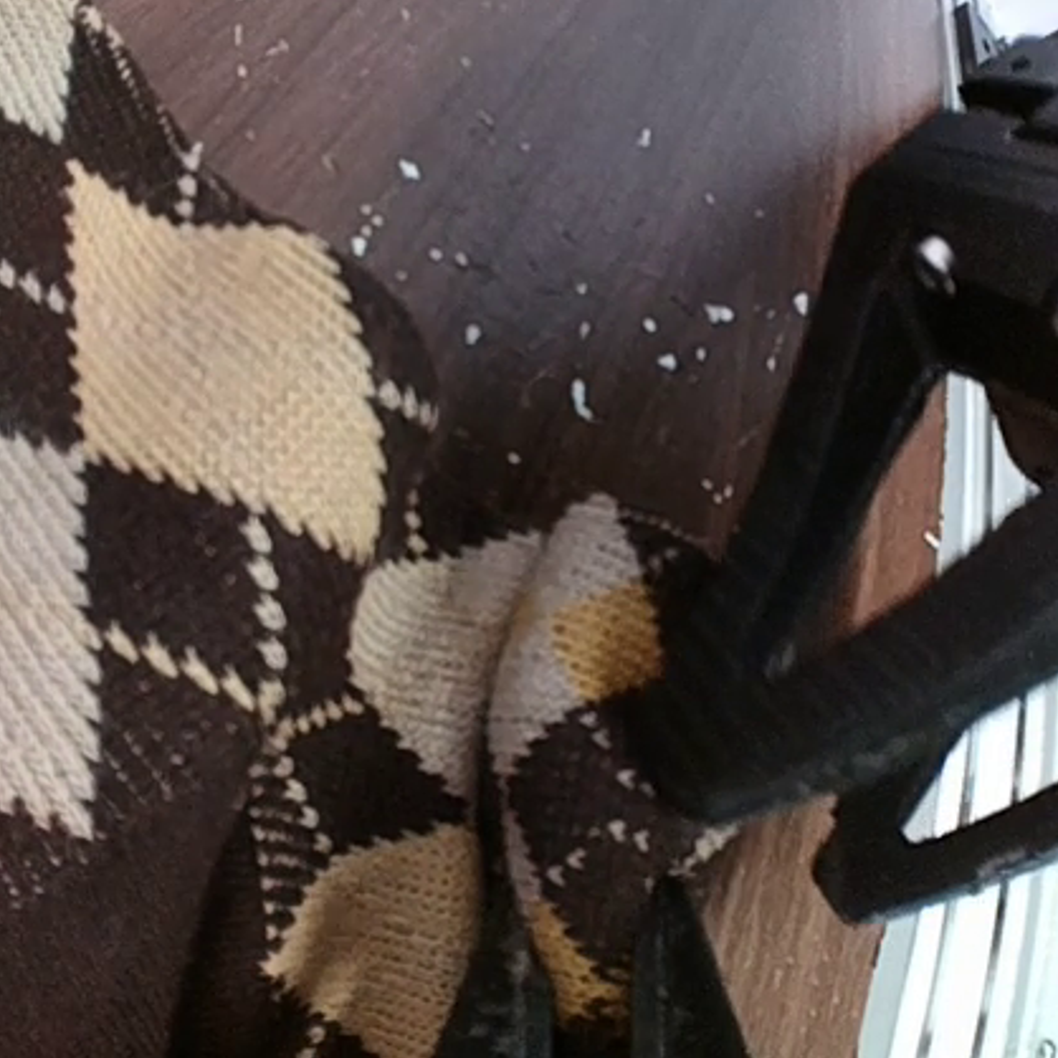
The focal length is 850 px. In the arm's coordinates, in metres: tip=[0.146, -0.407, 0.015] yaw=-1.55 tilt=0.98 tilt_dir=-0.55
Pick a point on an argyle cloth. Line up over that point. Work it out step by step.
Argyle cloth: pixel (158, 687)
Spot straight below the gripper: (590, 918)
Offset right in the picture ≈ -0.054 m
Offset up in the picture ≈ 0.023 m
Picture right, in the arm's axes = (cos(yaw), sin(yaw)) = (cos(-1.55), sin(-1.55)) = (0.021, -1.000)
Picture up, in the arm's axes = (-sin(yaw), cos(yaw)) = (1.000, 0.021)
Move = offset right · picture right + offset up · picture up = -0.054 · (0.021, -1.000) + 0.023 · (1.000, 0.021) = (0.022, 0.054) m
Target = tip + move = (0.146, -0.407) + (0.022, 0.054) = (0.168, -0.353) m
Distance to move = √(0.022² + 0.054²) = 0.058 m
Lined up to begin with (within 0.02 m)? 0.058 ≥ 0.02, so no
